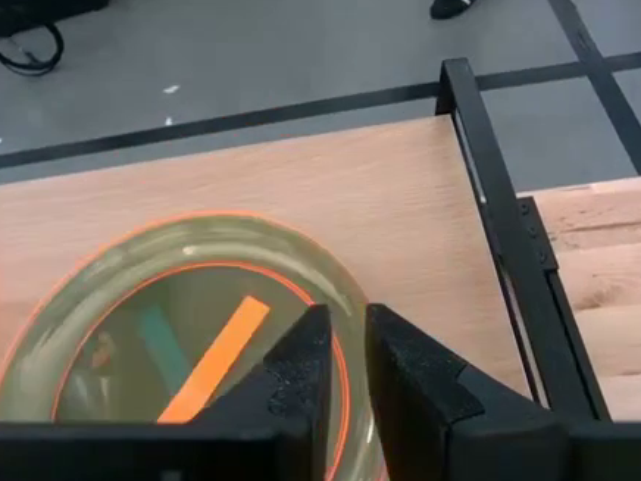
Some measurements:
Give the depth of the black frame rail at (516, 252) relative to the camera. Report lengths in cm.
17.1

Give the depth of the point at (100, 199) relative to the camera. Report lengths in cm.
25.0

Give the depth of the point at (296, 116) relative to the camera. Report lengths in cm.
163.8

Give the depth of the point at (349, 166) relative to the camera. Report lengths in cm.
24.4

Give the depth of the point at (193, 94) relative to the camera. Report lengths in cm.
175.9

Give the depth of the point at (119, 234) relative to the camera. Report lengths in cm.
23.6

